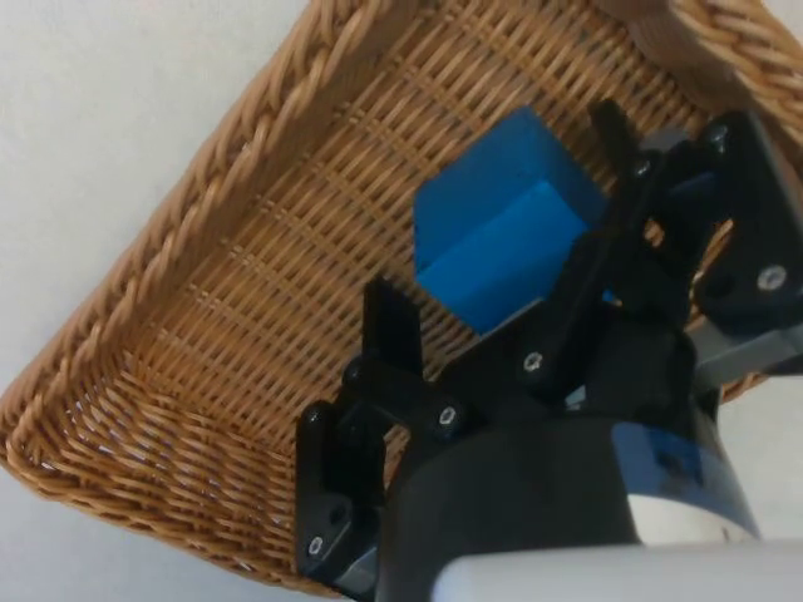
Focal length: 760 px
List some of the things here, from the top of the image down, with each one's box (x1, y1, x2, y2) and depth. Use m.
- brown wicker basket: [0, 0, 803, 588], 0.344 m
- blue cube: [414, 108, 606, 334], 0.221 m

